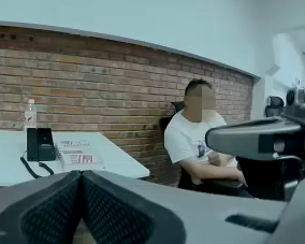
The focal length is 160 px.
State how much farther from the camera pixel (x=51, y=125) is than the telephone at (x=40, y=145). Estimated 361 millimetres.
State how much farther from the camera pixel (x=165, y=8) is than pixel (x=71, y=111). Estimated 202 millimetres.
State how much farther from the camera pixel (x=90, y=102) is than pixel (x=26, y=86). Estimated 302 millimetres.
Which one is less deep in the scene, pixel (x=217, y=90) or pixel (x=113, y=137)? Pixel (x=113, y=137).
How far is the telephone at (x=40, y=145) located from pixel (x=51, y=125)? They're about 419 millimetres apart.
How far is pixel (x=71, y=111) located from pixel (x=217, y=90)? Roughly 1675 millimetres.
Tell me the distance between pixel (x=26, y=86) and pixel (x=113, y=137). Around 747 millimetres.
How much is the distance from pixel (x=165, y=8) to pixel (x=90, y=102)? Around 982 millimetres, point to point.
